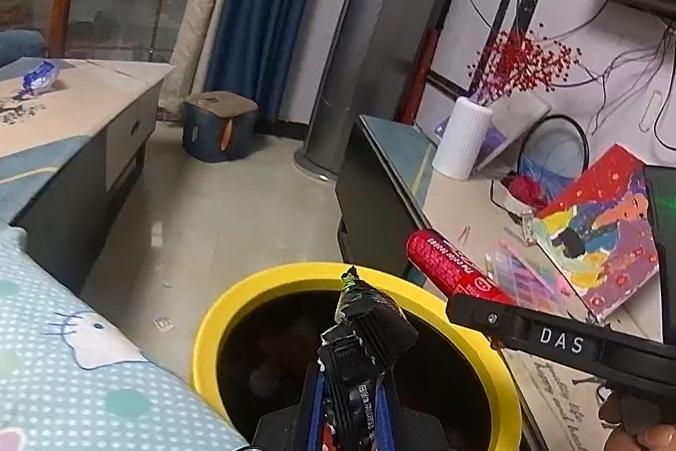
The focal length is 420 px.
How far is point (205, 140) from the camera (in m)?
1.59
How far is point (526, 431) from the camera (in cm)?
41.8
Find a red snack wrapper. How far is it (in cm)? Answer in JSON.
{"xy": [445, 267], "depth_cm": 25.6}
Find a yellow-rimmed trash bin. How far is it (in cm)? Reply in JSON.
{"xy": [256, 346], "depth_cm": 37.5}
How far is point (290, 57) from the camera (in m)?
1.76
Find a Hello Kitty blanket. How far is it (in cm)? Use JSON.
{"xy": [2, 402], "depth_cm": 14.3}
